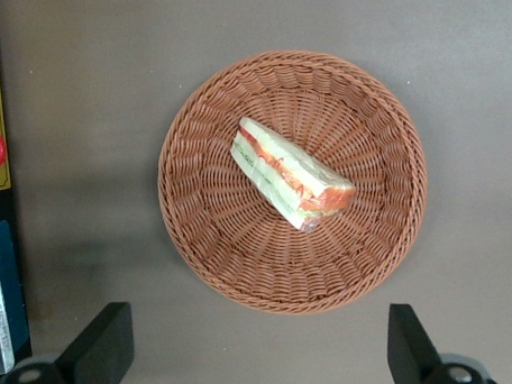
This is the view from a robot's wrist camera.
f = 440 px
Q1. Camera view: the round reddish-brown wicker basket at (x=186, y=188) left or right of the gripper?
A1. Relative to the gripper, the round reddish-brown wicker basket is on the left.

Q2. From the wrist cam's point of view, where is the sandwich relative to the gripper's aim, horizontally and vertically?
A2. The in-plane displacement between the gripper axis and the sandwich amounts to 0.4 inches right and 0.1 inches up.

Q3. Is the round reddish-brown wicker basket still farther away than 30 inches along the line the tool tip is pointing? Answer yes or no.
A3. No

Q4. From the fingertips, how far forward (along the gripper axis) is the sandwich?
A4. Depth-wise, along the approach, the sandwich lies in front of the fingers by 10.3 inches.

